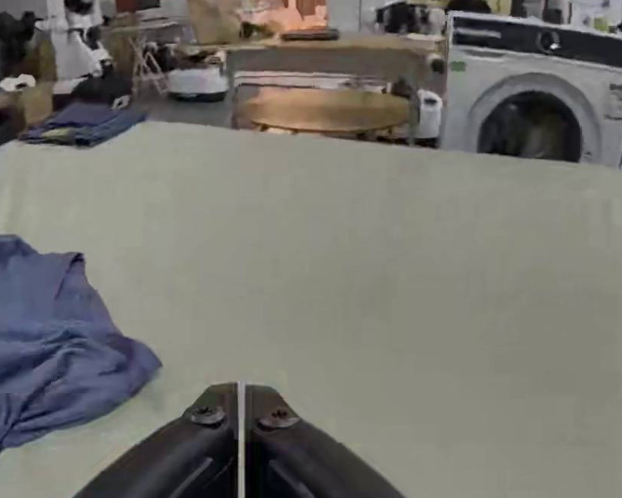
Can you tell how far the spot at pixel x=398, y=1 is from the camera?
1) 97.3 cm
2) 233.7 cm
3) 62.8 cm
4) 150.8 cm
2
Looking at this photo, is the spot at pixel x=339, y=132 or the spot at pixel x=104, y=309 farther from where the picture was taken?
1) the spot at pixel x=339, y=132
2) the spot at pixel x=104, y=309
1
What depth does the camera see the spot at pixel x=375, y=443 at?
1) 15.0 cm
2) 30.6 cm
2
